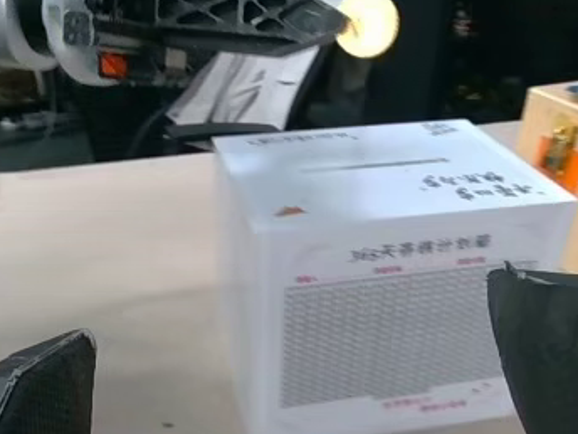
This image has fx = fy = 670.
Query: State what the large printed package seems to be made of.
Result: Cardboard or stiff paper
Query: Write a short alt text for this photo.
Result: A printed white box sits on a pale tabletop between two dark gripper fingers.
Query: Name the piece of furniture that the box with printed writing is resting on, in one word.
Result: Table
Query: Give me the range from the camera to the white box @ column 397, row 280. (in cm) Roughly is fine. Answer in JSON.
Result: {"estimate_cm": 33}
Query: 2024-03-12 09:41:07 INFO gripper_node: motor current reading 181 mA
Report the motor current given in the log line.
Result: 181 mA
